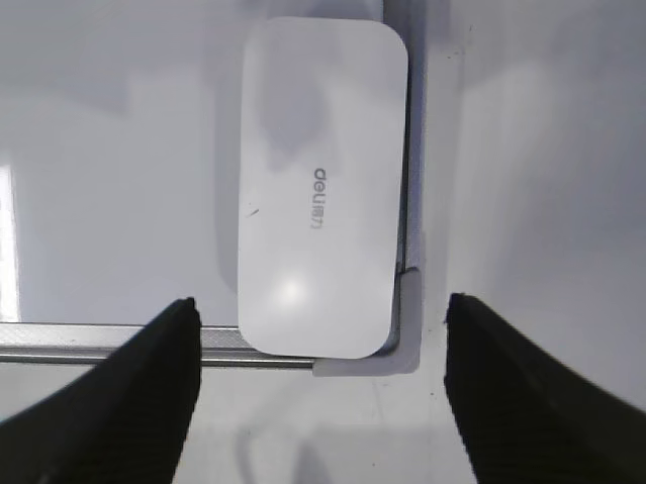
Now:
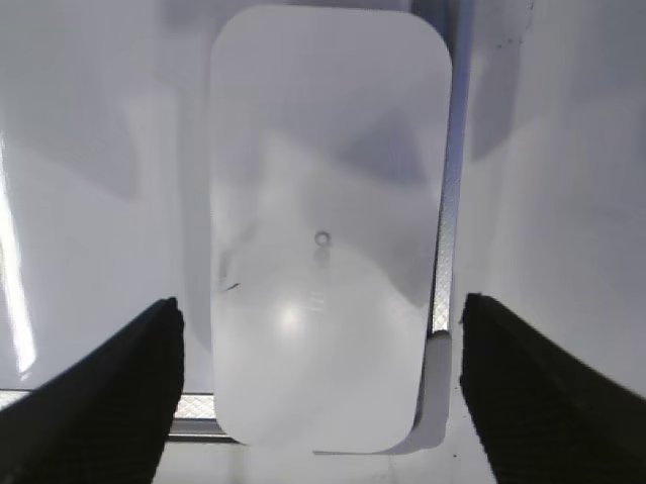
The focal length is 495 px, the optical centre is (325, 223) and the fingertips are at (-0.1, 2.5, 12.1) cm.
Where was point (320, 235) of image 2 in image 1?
[318, 171]
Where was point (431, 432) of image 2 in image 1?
[408, 356]
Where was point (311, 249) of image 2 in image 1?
[312, 181]
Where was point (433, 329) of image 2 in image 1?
[406, 266]
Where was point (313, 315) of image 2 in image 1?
[313, 235]
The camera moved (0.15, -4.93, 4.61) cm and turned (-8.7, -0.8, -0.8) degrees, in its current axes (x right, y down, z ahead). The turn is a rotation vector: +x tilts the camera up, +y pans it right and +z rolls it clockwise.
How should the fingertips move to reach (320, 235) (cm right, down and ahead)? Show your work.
Same point in image 1: (318, 171)
Lens distortion: small
With the camera's turn undone = (318, 171) rotated by (8.7, 0.8, 0.8) degrees = (326, 93)
Disparity in y = 93 - 235 = -142 px
Pixels from centre = 93 - 223 = -130 px
Depth = (focal length * move down - pixels from centre * move ahead) / disparity = (495 * (-4.93) - (-130) * 4.61) / (-142) = (-2440.35 - (-599.3)) / (-142) = -1841.05 / (-142) = 13.0 cm
Right of the camera = (x - centre x) * depth / focal length = (320 - 325) * 13.0 / 495 = -0.1 cm
Down from the camera = (y - centre y) * depth / focal length = (235 - 223) * 13.0 / 495 = 0.3 cm
Offset = (right, down, depth) - fingertips = (-0.1, 0.3, 13.0) - (-0.1, 2.5, 12.1) = (0.0, -2.2, 0.9) cm
Between the fingers? no
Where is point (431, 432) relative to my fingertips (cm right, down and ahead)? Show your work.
Same point in image 1: (408, 356)
Lens distortion: small
With the camera's turn undone = (408, 356) rotated by (8.7, 0.8, 0.8) degrees = (411, 279)
Disparity in y = 279 - 432 = -153 px
Pixels from centre = 279 - 223 = 56 px
Depth = (focal length * move down - pixels from centre * move ahead) / disparity = (495 * (-4.93) - 56 * 4.61) / (-153) = (-2440.35 - 258.16) / (-153) = -2698.51 / (-153) = 17.6 cm
Right of the camera = (x - centre x) * depth / focal length = (431 - 325) * 17.6 / 495 = 3.8 cm
Down from the camera = (y - centre y) * depth / focal length = (432 - 223) * 17.6 / 495 = 7.4 cm
Offset = (right, down, depth) - fingertips = (3.8, 7.4, 17.6) - (-0.1, 2.5, 12.1) = (3.9, 4.9, 5.5) cm
Between the fingers? no
